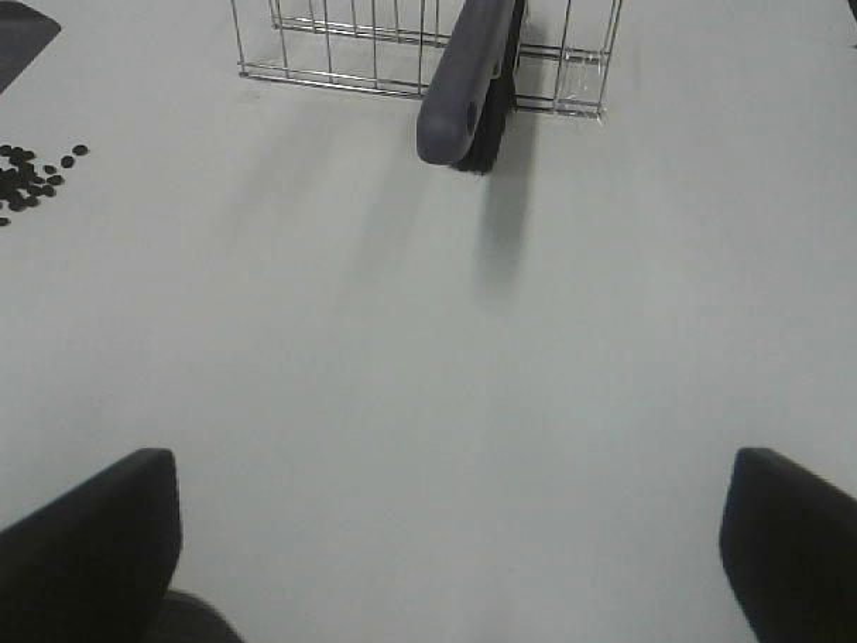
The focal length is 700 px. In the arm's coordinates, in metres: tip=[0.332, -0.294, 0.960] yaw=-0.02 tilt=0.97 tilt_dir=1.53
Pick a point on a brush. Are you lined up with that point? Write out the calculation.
Brush: at (465, 71)
Where the gripper would land, going straight down: below the image
Gap right in the image ~ 0.015 m
Gap up in the image ~ 0.267 m
Image right, in the arm's axes = (cos(yaw), sin(yaw)) = (cos(-0.02), sin(-0.02)) = (1.000, -0.020)
Image up, in the arm's axes = (-sin(yaw), cos(yaw)) = (0.020, 1.000)
Move = gap right * image right + gap up * image up = 0.015 * (1.000, -0.020) + 0.267 * (0.020, 1.000) = (0.020, 0.267) m
New position = tip + move = (0.332, -0.294) + (0.020, 0.267) = (0.352, -0.027) m
Distance to move = sqrt(0.020**2 + 0.267**2) = 0.268 m
Lined up (within 0.02 m)? 0.268 >= 0.02, so no
